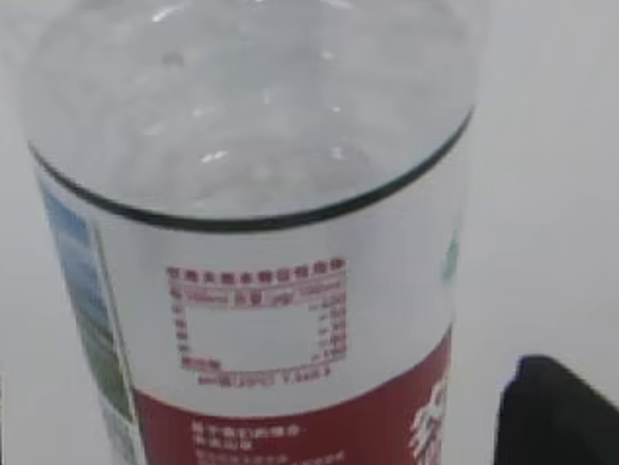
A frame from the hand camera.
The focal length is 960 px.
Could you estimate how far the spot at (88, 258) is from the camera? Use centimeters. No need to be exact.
12
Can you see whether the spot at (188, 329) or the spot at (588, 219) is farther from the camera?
spot at (588, 219)
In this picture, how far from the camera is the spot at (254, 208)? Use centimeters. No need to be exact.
11
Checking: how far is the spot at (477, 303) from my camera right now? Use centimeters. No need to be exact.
27
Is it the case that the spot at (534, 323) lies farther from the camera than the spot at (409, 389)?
yes
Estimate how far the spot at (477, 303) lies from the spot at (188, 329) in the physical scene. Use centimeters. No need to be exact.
15
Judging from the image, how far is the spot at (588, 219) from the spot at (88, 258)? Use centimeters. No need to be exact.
20
